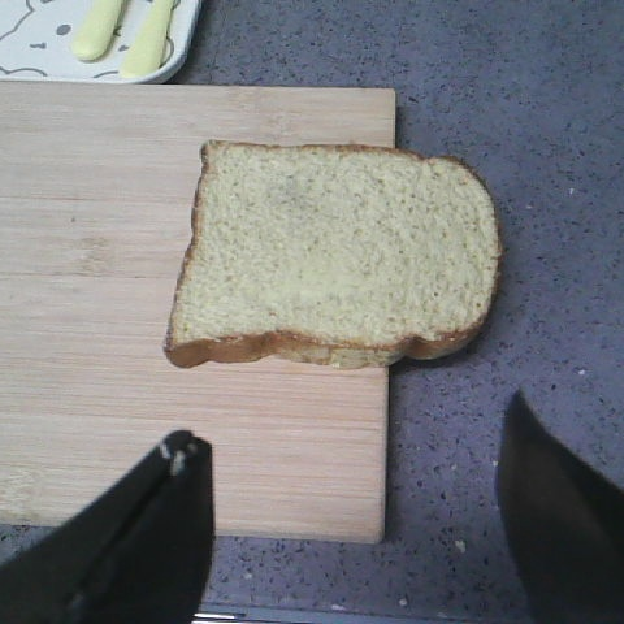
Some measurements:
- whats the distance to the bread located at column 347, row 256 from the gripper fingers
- It measures 6.9in.
